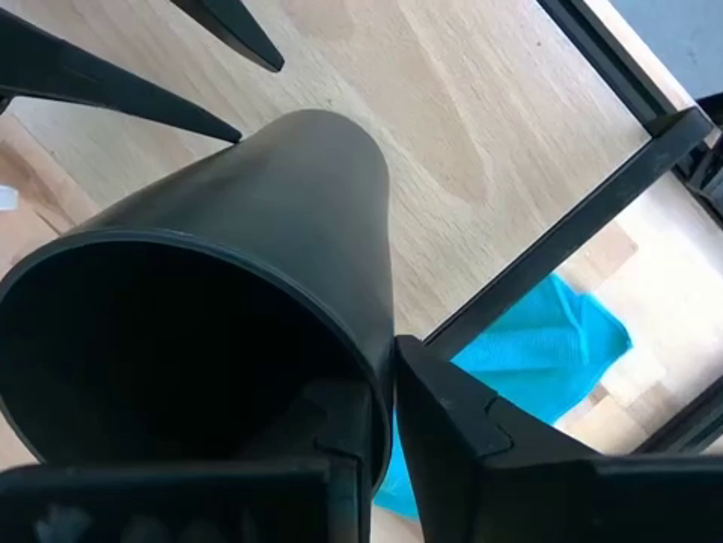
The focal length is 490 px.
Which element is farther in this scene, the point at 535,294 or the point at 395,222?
the point at 535,294

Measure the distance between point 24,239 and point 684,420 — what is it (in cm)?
51.3

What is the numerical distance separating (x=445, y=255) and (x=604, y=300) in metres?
0.212

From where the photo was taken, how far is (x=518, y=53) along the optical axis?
209 millimetres

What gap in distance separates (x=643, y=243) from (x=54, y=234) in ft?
1.449

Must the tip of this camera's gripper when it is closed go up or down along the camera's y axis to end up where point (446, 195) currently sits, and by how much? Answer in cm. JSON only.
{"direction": "up", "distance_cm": 5.2}

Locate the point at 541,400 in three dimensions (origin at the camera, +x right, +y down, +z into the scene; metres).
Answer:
(0.130, 0.093, 0.358)

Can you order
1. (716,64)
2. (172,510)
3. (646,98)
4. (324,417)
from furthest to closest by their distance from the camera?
(716,64) → (646,98) → (324,417) → (172,510)

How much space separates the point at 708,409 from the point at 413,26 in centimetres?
34.3

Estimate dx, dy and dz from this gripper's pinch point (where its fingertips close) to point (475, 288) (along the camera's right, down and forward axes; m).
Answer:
(0.043, -0.011, 0.111)

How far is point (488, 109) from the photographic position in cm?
21.2

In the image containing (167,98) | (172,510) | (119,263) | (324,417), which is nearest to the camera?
(172,510)

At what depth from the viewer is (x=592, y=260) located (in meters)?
0.367

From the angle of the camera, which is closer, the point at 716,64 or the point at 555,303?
the point at 555,303

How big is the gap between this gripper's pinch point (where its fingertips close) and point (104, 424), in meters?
0.071

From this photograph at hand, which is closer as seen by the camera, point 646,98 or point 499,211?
point 499,211

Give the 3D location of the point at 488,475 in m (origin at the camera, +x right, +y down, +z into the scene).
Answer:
(0.016, 0.025, 0.060)

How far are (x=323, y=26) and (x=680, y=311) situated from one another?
1.086 ft

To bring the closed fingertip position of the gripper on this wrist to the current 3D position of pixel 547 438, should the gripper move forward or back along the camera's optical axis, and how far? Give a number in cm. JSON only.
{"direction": "back", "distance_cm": 4.4}

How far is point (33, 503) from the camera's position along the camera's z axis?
0.111 feet

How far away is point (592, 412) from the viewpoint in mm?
377

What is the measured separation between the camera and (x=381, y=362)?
8.7cm

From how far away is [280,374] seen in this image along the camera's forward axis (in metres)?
0.149

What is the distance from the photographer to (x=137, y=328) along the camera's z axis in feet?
0.425

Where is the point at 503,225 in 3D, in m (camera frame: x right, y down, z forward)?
(0.063, -0.020, 0.218)

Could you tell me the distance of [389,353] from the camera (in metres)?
0.095

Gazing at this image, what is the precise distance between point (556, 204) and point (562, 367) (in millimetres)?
174
